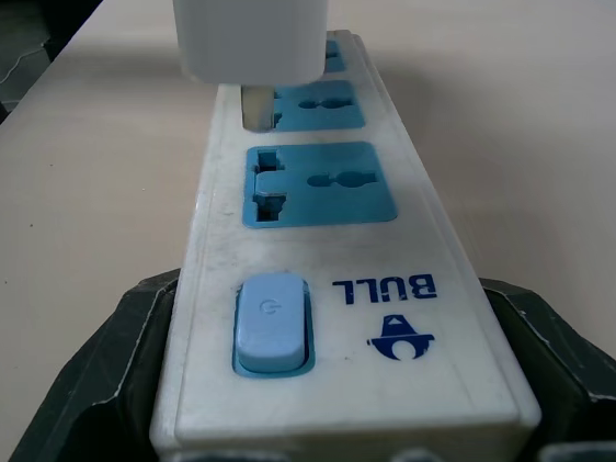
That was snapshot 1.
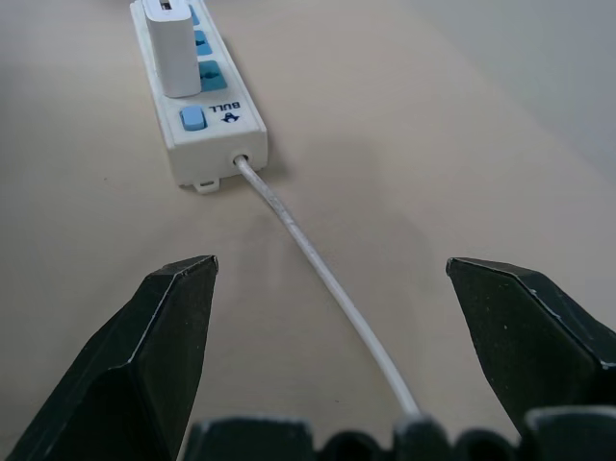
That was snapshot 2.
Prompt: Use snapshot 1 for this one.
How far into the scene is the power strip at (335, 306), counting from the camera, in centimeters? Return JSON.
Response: {"result_cm": 7.1}

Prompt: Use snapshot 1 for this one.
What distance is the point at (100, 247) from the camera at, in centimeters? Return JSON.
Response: {"result_cm": 14.5}

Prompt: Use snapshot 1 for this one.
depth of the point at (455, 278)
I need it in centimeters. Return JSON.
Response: {"result_cm": 7.4}

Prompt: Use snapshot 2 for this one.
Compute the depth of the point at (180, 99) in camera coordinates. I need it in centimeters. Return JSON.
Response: {"result_cm": 23.1}

